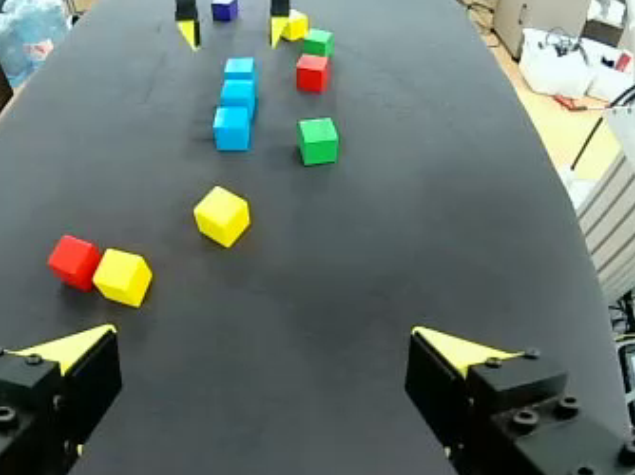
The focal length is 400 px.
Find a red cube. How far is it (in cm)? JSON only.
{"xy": [76, 259], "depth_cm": 28.4}
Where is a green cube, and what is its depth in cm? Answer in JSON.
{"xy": [316, 132], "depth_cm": 35.9}
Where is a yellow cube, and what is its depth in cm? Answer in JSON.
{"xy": [225, 217], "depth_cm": 30.3}
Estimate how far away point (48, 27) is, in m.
1.866
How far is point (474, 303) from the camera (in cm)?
26.8
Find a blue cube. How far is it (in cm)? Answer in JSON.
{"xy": [232, 126], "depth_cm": 36.9}
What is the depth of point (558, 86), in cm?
160.1
